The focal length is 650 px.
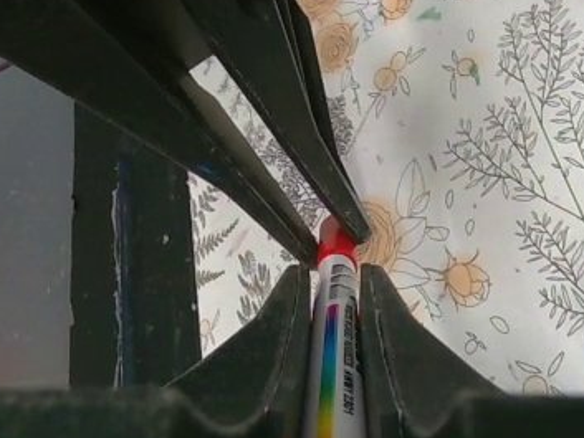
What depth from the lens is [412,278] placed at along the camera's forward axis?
0.262 metres

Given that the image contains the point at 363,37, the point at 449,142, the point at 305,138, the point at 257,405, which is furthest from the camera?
the point at 363,37

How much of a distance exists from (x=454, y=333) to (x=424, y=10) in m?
0.146

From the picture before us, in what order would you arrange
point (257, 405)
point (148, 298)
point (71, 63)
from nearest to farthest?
point (257, 405) → point (71, 63) → point (148, 298)

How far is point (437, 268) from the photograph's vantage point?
0.255 m

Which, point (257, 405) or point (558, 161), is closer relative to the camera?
point (257, 405)

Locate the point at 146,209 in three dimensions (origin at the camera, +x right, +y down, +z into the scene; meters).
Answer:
(-0.089, -0.006, 0.408)

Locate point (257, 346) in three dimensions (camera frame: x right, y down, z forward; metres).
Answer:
(-0.005, 0.019, 0.097)

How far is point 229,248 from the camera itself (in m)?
0.344

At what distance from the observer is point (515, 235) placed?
0.772 ft

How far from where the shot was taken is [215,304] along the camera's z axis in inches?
13.41

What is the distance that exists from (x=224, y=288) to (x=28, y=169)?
0.275 m

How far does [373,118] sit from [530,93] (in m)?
0.076

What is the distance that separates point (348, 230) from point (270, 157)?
0.156 meters

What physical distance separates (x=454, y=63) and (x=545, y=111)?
50 millimetres

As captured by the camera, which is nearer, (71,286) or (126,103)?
(126,103)

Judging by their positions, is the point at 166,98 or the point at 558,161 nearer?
the point at 166,98

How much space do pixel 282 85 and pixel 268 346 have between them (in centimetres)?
8.4

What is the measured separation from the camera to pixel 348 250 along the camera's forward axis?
6.95 inches

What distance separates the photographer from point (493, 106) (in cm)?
25.4

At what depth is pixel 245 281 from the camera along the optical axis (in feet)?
1.080

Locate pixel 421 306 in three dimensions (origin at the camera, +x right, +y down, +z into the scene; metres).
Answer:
(0.052, 0.035, 0.257)

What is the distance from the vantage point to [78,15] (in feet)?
0.447
